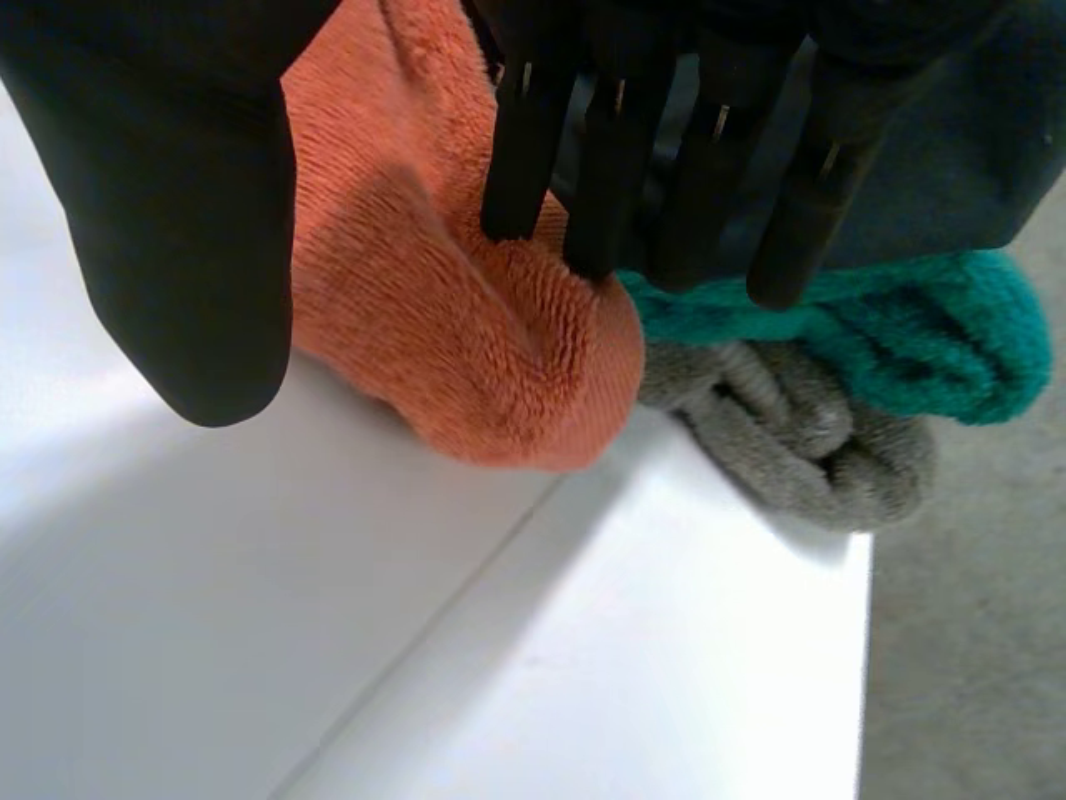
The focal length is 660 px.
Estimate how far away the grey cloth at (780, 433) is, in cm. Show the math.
Physical size ≈ 5.1 cm
Endpoints: (748, 489), (820, 365)
Size in the image = √((820 - 748)² + (489 - 365)²) = 143 px
Distance = focal length × physical size / size in the image = 660 × 5.1 / 143 = 23.5 cm
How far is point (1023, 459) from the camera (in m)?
0.603
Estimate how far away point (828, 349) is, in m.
0.224
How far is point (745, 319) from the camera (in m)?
0.223
